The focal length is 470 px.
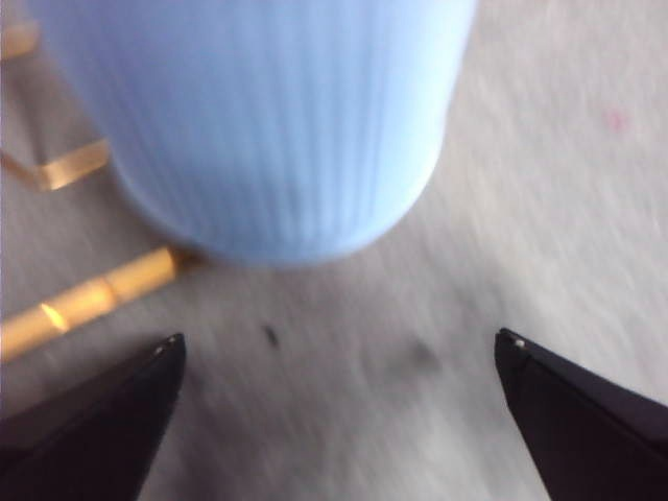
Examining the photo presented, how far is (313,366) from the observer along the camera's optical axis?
0.146 meters

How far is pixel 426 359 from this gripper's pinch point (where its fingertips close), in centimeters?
3.4

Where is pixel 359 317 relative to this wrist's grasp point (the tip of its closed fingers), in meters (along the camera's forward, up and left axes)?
(0.021, 0.005, -0.006)

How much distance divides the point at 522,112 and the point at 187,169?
0.150 meters

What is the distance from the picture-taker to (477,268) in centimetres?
16.5

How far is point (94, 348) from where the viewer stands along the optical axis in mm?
139

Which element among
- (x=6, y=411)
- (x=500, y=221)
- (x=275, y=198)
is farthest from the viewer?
(x=500, y=221)

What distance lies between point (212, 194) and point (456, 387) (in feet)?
0.332

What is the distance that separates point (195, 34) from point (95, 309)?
10.8 cm

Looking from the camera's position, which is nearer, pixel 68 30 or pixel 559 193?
pixel 68 30

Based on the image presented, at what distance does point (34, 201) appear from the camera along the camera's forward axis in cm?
15.0

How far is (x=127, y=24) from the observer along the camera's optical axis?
61 millimetres

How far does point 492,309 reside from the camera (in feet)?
0.528

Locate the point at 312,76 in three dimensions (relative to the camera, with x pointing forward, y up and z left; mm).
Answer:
(69, 25, 4)

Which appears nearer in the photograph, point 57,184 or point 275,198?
point 275,198

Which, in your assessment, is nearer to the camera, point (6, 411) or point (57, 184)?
point (6, 411)

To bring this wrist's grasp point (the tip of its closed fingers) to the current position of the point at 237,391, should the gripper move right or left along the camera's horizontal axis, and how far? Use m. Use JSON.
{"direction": "left", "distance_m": 0.031}

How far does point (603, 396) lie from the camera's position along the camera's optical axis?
93mm

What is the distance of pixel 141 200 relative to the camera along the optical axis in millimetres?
109

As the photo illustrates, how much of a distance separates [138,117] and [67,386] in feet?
0.308

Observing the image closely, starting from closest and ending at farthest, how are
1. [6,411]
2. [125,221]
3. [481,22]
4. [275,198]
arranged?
[275,198], [6,411], [125,221], [481,22]

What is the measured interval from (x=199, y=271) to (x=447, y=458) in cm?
9.5

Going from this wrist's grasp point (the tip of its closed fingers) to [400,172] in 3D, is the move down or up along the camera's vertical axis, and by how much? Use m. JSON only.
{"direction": "up", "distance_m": 0.045}

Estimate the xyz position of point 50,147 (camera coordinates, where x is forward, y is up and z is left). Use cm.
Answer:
(15.7, 3.4, 9.6)

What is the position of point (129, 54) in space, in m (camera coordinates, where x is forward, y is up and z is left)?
(0.066, 0.027, 0.029)

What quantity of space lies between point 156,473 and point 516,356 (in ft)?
0.333

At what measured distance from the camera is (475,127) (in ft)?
0.605
